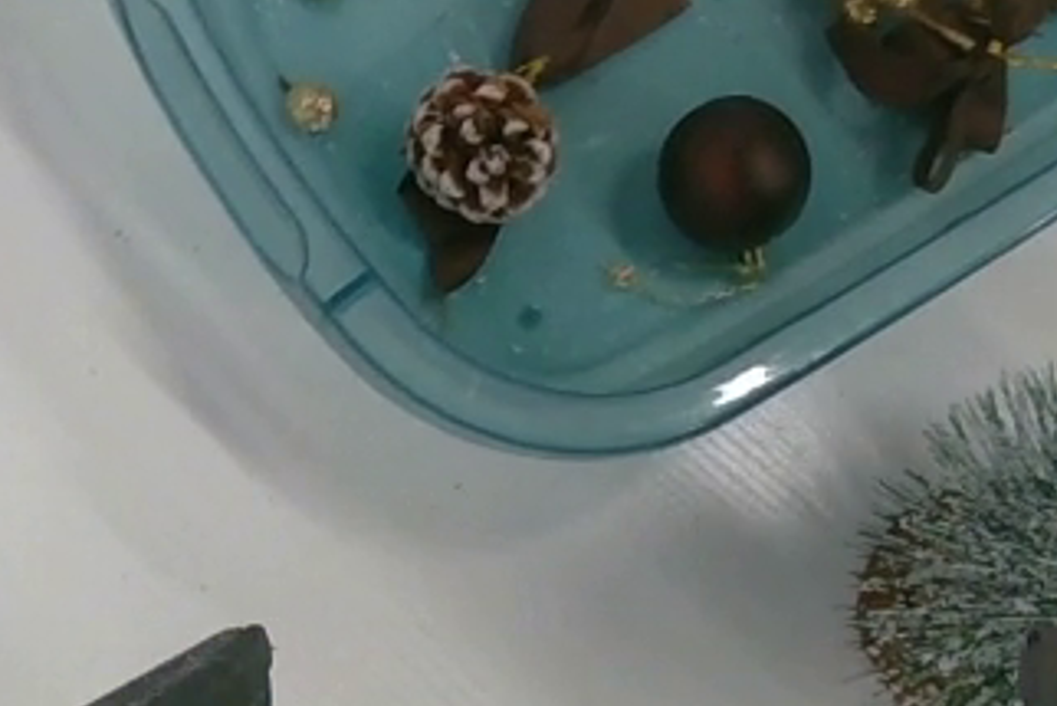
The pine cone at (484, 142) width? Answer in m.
0.043

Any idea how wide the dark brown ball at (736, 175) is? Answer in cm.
4.6

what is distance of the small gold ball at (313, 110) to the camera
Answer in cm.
38.8

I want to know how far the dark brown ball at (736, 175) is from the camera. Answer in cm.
38.2

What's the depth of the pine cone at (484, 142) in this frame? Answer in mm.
372

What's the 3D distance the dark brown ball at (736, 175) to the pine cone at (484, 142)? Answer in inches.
3.0

